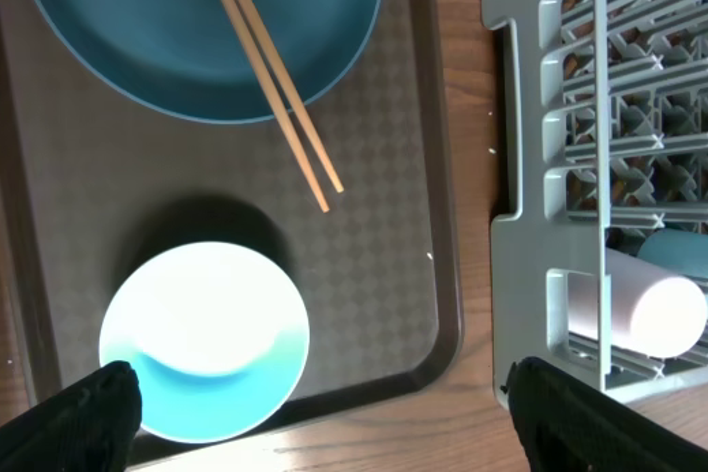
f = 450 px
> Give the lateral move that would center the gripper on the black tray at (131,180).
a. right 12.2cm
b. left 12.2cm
b
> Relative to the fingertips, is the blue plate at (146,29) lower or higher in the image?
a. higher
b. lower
a
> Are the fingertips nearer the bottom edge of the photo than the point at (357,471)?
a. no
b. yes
a
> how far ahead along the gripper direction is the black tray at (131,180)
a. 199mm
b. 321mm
a
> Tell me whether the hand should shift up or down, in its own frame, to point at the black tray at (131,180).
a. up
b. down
b
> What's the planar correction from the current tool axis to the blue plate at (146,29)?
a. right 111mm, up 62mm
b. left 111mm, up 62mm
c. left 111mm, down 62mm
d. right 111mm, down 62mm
b
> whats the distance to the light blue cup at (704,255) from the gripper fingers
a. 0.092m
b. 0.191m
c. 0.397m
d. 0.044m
c
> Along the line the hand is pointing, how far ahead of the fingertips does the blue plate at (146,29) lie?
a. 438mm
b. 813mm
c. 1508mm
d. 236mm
d
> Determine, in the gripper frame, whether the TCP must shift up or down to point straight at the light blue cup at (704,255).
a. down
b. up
a
